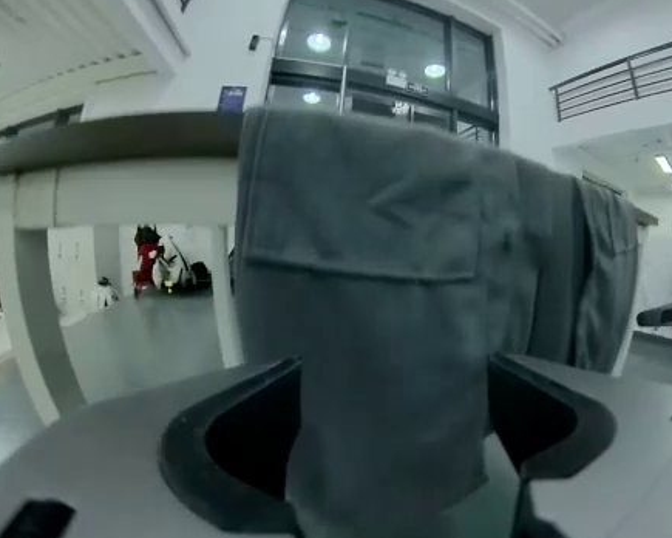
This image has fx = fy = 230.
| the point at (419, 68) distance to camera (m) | 2.5 |
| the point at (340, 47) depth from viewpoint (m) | 2.4 |
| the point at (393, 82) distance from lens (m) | 2.4 |
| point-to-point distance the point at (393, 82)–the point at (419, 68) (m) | 0.7 |
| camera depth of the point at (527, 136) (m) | 2.5 |
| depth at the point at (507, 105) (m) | 2.5 |
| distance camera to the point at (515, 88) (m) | 2.4 |
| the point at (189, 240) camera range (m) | 2.4 |
